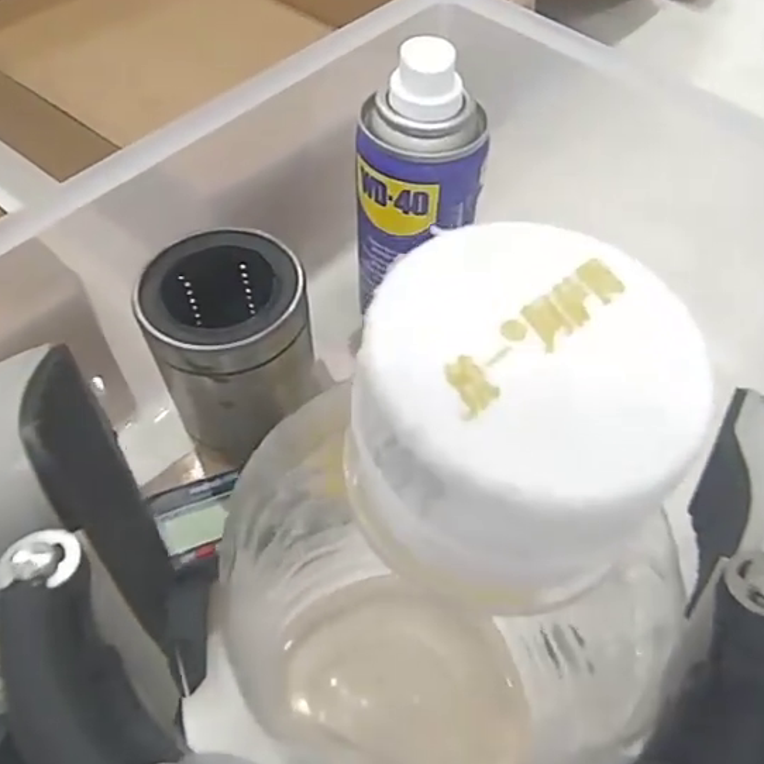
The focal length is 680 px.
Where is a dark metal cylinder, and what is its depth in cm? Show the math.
Pixel: (222, 375)
Edge pixels: (162, 374), (308, 310)
Span in the image = sqrt((308 - 162)^2 + (374 - 310)^2) = 159 px
True span ≈ 4.8 cm
Depth = focal length * true span / span in the image = 680 * 4.8 / 159 = 20.5 cm
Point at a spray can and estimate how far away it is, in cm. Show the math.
Pixel: (422, 133)
Edge pixels: (357, 172), (481, 172)
Span in the image = 481 - 357 = 124 px
True span ≈ 4.0 cm
Depth = focal length * true span / span in the image = 680 * 4.0 / 124 = 21.9 cm
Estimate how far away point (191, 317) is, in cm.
21.3
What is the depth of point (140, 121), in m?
0.363
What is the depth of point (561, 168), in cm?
28.5
